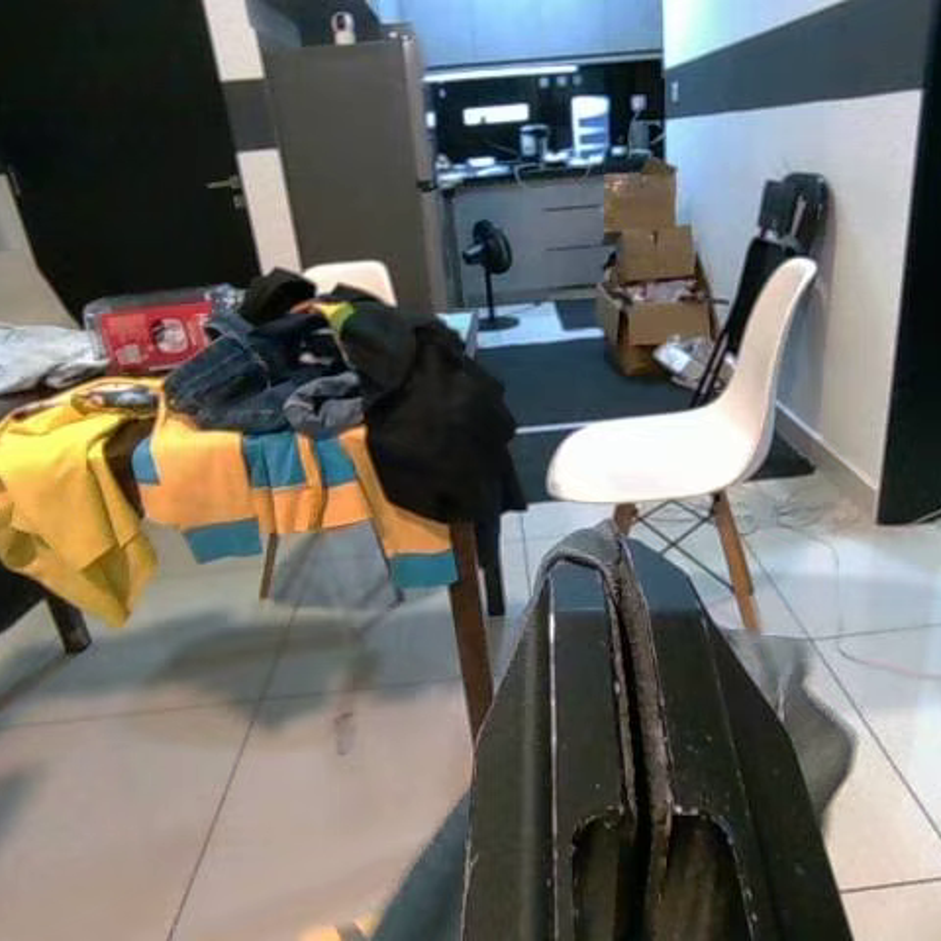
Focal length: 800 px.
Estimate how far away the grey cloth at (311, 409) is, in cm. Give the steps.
Physical size ≈ 9.2 cm
Edges: (284, 415), (361, 399)
Apparent size = sqrt((361 - 284)^2 + (415 - 399)^2) = 79 px
Distance from the camera = focal length * physical size / apparent size = 800 * 9.2 / 79 = 93.2 cm
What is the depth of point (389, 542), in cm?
99.8
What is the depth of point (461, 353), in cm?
104.8
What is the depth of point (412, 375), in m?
0.98
